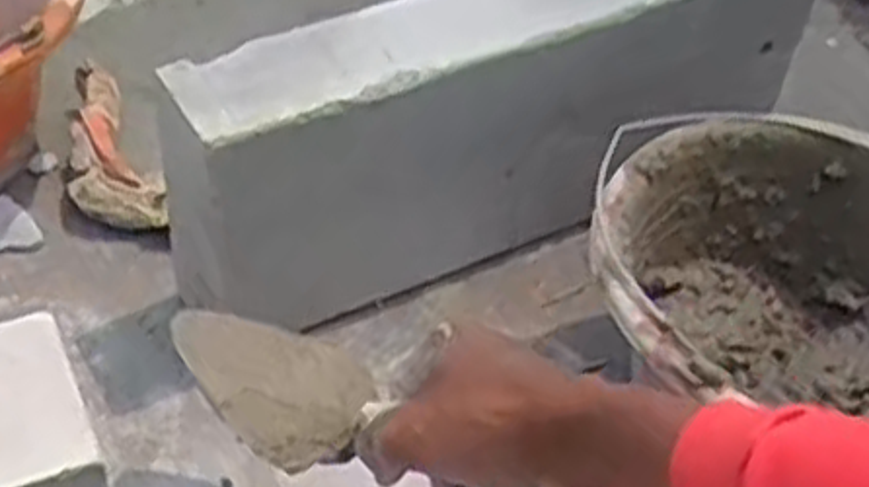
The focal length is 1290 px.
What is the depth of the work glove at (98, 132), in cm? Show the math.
Edges: (77, 67), (154, 231)
Real size: about 13.6 cm
Size in the image = sqrt((154 - 77)^2 + (231 - 67)^2) = 181 px
Distance from the camera = focal length * real size / size in the image = 1290 * 13.6 / 181 = 96.9 cm
